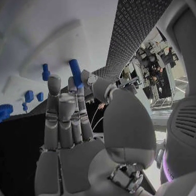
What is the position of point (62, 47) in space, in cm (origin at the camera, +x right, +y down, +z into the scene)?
(-5.0, -5.7, 7.8)

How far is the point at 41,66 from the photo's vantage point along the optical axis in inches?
3.23

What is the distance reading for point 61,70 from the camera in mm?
124

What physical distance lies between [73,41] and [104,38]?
0.058m

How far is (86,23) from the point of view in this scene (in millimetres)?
68

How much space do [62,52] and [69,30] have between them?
1.26 inches

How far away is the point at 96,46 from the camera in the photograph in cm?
11.8

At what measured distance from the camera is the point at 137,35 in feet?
0.416

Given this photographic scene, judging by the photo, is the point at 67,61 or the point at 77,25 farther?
the point at 67,61

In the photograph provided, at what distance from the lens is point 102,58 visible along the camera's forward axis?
169 millimetres

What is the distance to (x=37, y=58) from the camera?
65mm

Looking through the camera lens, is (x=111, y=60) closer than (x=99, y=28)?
No

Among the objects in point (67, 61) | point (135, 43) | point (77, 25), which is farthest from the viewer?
point (135, 43)

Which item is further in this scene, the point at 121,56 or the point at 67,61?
the point at 121,56

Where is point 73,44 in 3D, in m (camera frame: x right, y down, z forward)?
(-0.037, -0.064, 0.086)

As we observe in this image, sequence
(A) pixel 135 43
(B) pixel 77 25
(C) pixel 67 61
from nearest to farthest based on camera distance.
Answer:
1. (B) pixel 77 25
2. (C) pixel 67 61
3. (A) pixel 135 43

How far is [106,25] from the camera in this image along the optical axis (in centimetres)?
8.2

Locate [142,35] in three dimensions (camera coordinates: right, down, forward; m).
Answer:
(0.116, -0.131, 0.131)

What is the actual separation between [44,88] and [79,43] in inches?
5.13

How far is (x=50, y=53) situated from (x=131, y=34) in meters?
0.163

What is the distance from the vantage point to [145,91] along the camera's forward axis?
2.626m

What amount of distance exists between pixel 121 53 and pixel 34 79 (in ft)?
0.761

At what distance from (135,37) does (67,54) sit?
6.42 inches
